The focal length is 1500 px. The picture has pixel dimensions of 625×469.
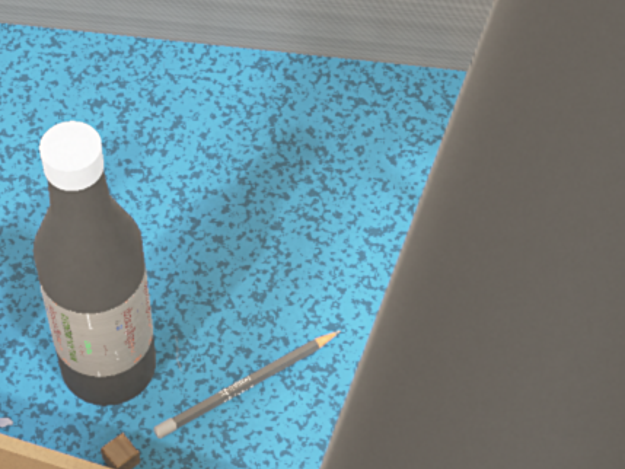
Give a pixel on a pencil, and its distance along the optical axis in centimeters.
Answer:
(241,385), 91.9 centimeters

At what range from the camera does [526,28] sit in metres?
0.319

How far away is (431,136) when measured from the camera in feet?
3.394

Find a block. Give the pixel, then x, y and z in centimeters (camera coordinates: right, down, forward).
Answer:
[120,453], at (-11.3, 12.9, 88.2)

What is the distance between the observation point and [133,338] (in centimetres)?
86.2

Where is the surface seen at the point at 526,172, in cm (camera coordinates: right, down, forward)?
(4.0, -1.2, 28.2)

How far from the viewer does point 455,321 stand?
25.8cm

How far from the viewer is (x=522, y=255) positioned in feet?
0.867

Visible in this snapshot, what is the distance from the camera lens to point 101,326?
833 mm

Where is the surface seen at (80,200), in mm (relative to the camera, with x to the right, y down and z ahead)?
(-117, -17, 753)

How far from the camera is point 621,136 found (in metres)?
0.288

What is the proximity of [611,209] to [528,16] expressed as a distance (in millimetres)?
64

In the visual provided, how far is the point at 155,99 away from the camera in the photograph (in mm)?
1044

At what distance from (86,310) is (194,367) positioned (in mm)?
133
